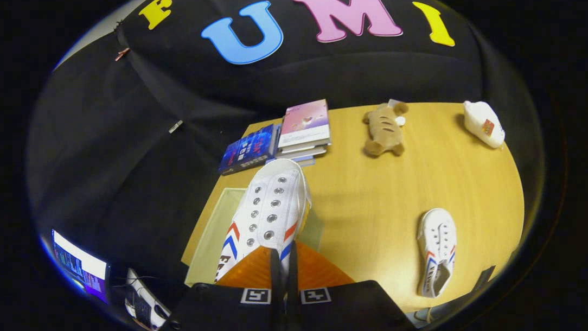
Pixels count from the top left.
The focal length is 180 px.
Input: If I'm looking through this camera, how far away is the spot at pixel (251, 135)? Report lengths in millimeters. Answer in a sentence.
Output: The depth of the spot at pixel (251, 135) is 697mm.
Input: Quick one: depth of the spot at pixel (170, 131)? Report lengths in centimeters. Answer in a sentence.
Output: In camera coordinates, the spot at pixel (170, 131) has a depth of 82.5cm.
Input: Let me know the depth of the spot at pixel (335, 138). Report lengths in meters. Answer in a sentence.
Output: The estimated depth of the spot at pixel (335, 138) from the camera is 0.609m.
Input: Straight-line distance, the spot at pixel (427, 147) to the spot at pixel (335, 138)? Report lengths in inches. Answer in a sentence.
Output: As the crow flies, the spot at pixel (427, 147) to the spot at pixel (335, 138) is 12.5in.
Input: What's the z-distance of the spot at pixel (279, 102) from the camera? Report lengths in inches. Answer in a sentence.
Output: Along the camera's viewing axis, the spot at pixel (279, 102) is 32.1in out.
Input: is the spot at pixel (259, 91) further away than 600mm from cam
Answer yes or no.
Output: yes
